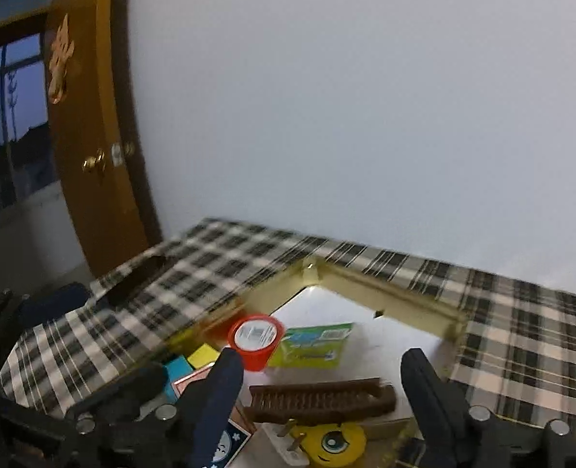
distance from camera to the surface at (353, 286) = 30.1 centimetres.
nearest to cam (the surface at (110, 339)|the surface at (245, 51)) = The surface at (110, 339).
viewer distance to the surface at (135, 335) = 29.8 centimetres.
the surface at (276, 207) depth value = 57.4 centimetres.
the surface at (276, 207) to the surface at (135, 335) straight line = 35.5 centimetres.
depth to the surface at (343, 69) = 38.7 centimetres.
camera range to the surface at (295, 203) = 54.3 centimetres.
